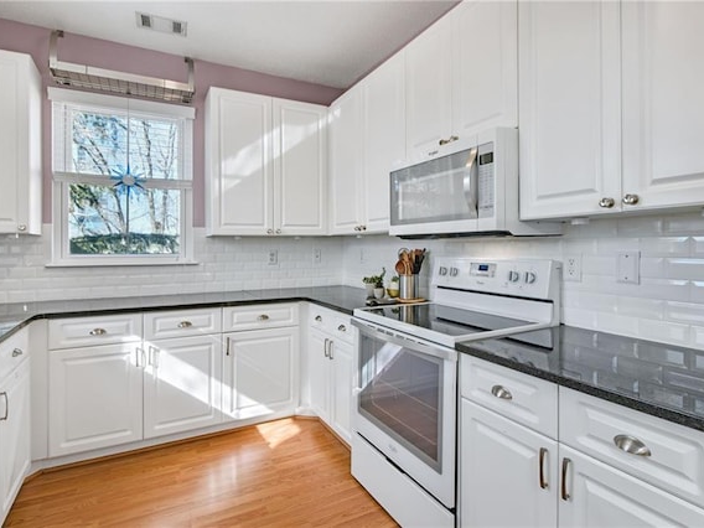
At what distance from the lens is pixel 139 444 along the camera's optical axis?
2540 mm

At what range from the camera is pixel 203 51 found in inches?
117

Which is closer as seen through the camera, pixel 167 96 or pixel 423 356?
pixel 423 356

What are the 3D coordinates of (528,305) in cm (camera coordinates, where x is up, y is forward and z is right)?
(-19, 194, 81)

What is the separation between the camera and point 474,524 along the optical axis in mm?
1547

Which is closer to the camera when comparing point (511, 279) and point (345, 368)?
point (511, 279)

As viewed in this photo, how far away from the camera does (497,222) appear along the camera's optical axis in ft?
5.73

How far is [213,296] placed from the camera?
9.55 feet

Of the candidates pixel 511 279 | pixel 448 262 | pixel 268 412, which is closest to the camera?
pixel 511 279

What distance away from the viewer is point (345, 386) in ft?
8.32

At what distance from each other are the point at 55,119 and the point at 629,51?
3.16 m

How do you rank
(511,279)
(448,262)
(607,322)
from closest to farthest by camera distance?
(607,322)
(511,279)
(448,262)

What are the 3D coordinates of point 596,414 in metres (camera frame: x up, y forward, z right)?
(-0.41, 1.16, 0.66)

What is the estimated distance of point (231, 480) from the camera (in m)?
2.26

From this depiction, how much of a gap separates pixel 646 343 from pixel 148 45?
3.34m

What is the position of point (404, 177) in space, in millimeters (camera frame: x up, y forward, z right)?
(479, 2349, 291)

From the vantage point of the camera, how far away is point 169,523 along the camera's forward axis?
1.90 metres

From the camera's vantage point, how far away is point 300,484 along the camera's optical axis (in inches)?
87.9

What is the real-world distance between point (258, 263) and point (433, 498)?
219 centimetres

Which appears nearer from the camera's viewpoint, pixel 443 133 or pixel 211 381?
pixel 443 133

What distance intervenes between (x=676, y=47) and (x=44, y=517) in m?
3.08

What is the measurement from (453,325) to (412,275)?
0.79 m

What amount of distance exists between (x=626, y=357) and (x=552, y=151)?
2.55 ft
